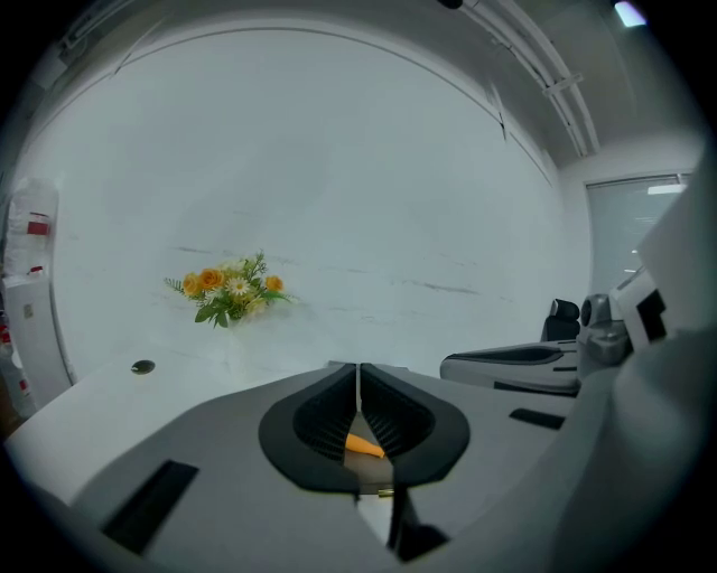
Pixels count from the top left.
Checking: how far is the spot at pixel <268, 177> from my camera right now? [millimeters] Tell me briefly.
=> Roughly 364 mm.
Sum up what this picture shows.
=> It is a wide fisheye view past a black-fingered gripper towards a pale surface and a bunch of flowers.
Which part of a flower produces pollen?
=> The anther, at the tip of the stamen, produces pollen.
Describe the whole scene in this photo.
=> A fisheye view from a gripper shows its grey body and black fingers in front of a large pale surface with faint grey streaks. A bunch of orange, yellow and white flowers with green leaves stands out on the left. White pipes run along the top right, and part of another grey and black device is visible on the right.
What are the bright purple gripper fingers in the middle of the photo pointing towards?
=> The gripper fingers are black, not purple.
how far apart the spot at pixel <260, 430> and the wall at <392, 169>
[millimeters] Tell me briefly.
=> Around 595 mm, point to point.
